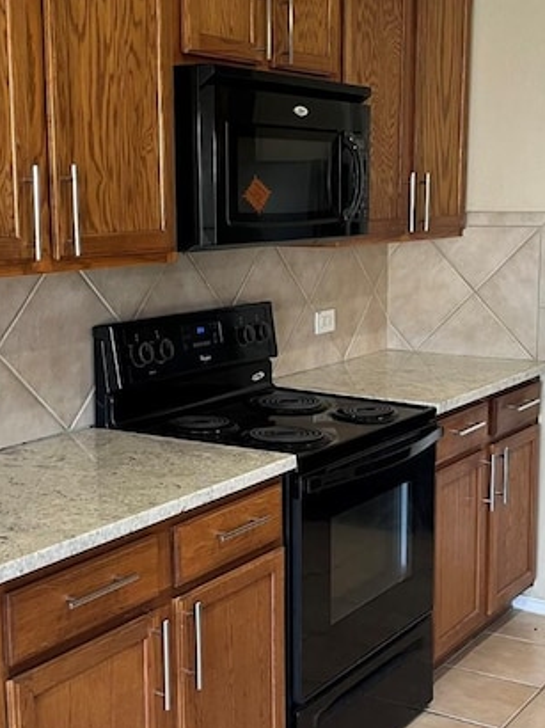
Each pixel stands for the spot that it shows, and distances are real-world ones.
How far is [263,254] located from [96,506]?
1503mm

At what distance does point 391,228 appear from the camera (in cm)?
359

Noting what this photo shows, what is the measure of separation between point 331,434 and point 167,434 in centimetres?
41

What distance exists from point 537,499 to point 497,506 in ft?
1.21

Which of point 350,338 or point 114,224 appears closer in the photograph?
point 114,224

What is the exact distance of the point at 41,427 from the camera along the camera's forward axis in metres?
2.71

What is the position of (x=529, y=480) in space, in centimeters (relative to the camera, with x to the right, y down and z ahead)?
(88, 40, 390)

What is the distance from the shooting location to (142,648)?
2177 millimetres

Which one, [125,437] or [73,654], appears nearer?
[73,654]

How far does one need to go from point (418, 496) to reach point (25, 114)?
4.94 ft

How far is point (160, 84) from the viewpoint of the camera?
253cm

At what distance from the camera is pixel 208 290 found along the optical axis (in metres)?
3.26

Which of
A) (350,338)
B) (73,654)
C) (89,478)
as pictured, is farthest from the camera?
(350,338)

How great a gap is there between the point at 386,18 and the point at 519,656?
6.72ft

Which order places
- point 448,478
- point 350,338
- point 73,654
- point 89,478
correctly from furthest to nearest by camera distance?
point 350,338 > point 448,478 > point 89,478 > point 73,654

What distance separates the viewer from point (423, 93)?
3669 mm

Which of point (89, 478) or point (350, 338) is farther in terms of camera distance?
point (350, 338)

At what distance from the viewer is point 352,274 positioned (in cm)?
398

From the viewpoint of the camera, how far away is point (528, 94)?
151 inches

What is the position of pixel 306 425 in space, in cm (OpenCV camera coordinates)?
(9, 16, 292)

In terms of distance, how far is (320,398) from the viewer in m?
3.27

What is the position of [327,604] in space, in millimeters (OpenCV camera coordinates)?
(131, 574, 2703)

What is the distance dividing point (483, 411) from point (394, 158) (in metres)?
0.83
